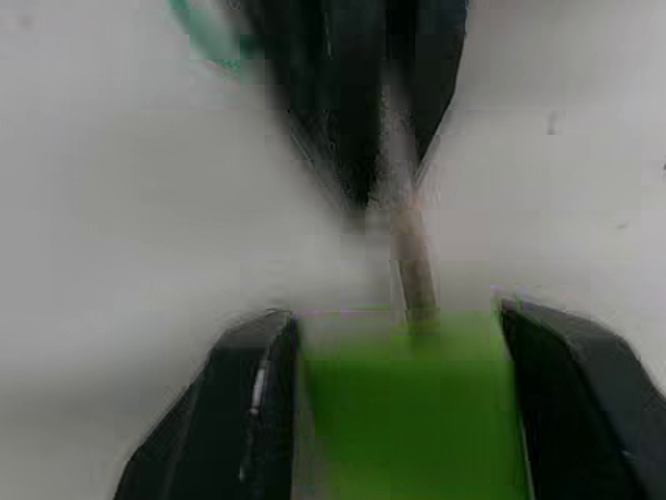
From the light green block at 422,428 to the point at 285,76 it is 5.0 cm.
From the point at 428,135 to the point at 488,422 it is 4.1 cm.
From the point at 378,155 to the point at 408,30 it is 1.7 cm.
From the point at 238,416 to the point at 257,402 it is 0.3 cm.
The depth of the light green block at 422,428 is 7.9 cm.
